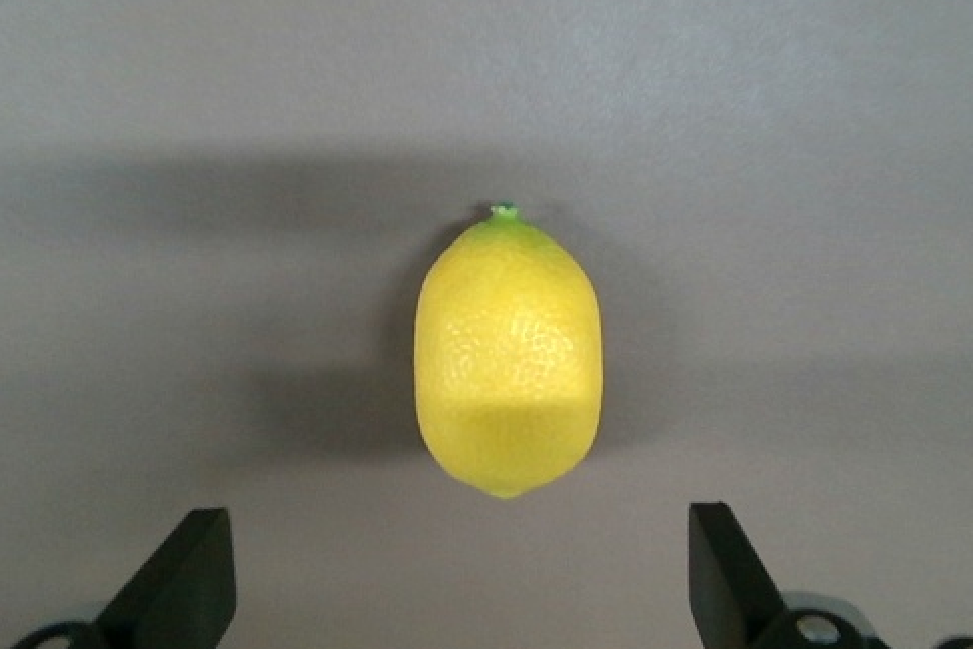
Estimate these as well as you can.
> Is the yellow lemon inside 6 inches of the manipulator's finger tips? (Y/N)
Y.
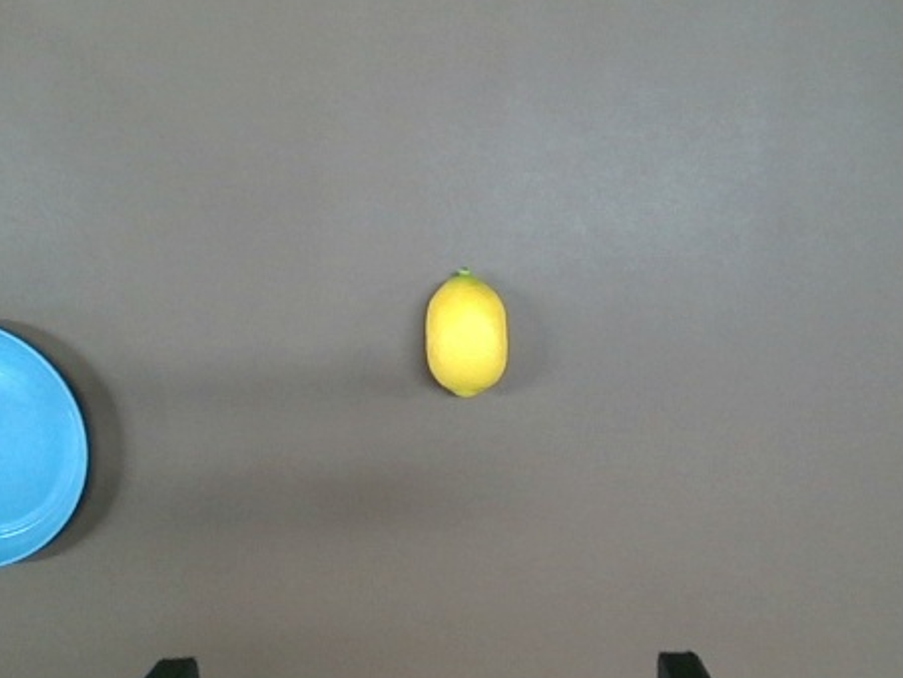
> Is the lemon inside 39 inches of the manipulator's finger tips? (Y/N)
Y.
